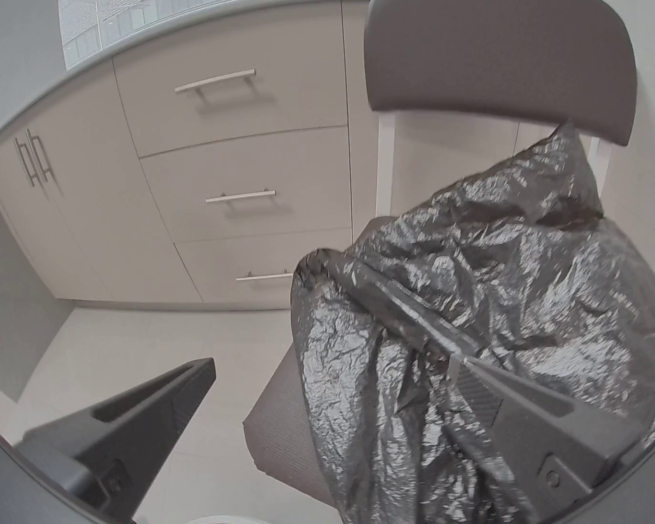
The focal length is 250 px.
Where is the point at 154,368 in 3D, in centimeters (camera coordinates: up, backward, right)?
(-34.1, -64.9, -53.0)

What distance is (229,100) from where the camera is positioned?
371mm

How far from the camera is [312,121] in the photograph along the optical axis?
404mm

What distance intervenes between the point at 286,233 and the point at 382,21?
1.457 feet

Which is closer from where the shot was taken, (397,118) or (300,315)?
(300,315)

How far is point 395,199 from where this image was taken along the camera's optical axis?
0.51 metres

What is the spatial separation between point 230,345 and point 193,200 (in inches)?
17.69

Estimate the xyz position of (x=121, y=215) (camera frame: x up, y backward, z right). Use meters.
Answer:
(0.106, -0.508, -0.521)

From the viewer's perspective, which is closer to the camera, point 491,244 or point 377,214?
point 491,244

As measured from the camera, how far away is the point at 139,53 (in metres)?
0.29

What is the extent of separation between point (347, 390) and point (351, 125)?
1.382 feet

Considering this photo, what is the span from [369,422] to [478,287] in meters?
0.14

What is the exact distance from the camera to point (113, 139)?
390mm

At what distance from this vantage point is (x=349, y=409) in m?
0.15

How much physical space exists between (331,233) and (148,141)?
447 millimetres

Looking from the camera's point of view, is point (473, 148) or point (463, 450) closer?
point (463, 450)

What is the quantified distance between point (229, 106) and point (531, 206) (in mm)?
483

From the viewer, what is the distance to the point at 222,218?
52.8cm

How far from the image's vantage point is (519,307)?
0.556 ft

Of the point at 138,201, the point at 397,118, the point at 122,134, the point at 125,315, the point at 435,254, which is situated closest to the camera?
the point at 435,254

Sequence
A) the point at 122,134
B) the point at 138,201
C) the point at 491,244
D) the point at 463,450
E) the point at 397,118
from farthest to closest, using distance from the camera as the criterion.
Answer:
the point at 138,201, the point at 122,134, the point at 397,118, the point at 491,244, the point at 463,450

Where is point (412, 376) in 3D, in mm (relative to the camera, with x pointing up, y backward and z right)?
(-84, -167, 61)

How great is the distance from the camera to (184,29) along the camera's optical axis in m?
0.28
